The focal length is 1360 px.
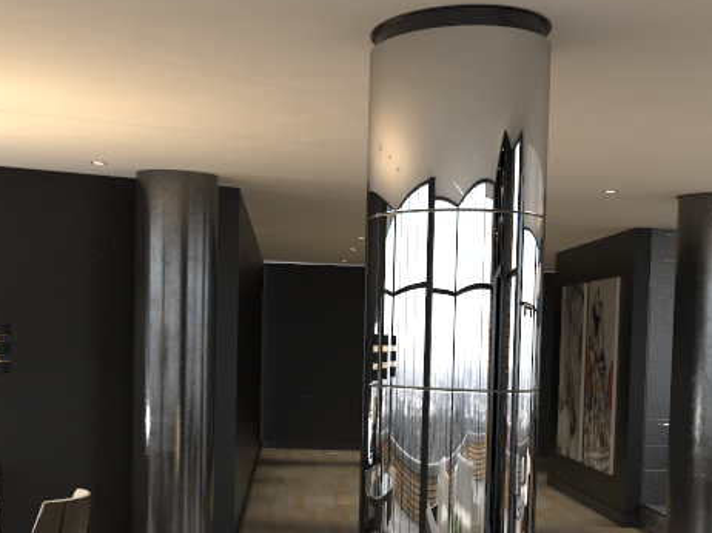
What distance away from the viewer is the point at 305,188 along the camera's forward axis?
1021 cm

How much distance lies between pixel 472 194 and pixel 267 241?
1145 centimetres

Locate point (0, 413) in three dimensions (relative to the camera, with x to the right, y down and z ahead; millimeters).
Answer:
(-2413, 1014, 9490)

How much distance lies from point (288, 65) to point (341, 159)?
282 cm

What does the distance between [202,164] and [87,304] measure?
1.49 meters

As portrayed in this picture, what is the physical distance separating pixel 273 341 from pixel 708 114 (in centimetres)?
1427

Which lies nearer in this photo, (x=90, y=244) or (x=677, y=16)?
(x=677, y=16)

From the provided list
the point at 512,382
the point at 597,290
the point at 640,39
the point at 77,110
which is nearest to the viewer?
the point at 512,382

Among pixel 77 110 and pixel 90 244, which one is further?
pixel 90 244

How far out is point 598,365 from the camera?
43.6 feet

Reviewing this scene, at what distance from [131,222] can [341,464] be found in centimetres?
852

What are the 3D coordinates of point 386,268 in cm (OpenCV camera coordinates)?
(10, 1, 472)

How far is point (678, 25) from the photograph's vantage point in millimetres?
4664

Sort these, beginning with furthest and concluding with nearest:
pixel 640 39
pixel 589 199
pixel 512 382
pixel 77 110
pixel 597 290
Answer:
pixel 597 290 > pixel 589 199 > pixel 77 110 > pixel 640 39 > pixel 512 382

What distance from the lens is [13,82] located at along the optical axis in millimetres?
6369

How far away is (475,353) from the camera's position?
14.6ft

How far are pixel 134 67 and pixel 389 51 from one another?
1500 mm

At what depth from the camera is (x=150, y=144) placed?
818 cm

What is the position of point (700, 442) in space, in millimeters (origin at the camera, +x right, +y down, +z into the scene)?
(2402, 1218, 9281)

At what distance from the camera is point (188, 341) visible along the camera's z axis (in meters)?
9.35

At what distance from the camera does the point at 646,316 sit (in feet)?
40.0

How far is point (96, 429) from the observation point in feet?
32.0

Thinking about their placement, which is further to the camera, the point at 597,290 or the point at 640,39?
the point at 597,290
